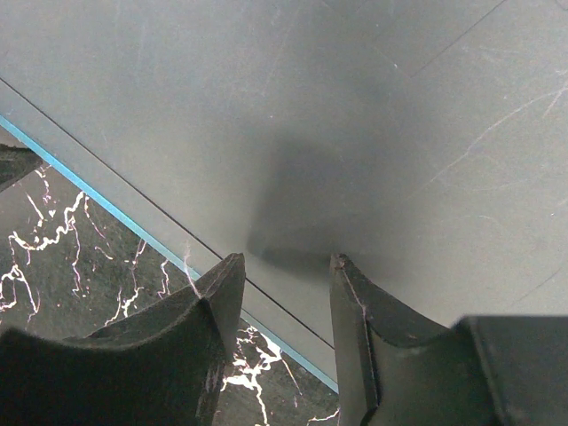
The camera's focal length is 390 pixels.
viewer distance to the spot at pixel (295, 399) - 25.5 cm
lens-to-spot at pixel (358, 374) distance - 7.6 cm
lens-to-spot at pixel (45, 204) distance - 24.9 cm
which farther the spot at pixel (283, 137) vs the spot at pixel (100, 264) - the spot at pixel (100, 264)
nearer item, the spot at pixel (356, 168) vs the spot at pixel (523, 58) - the spot at pixel (523, 58)
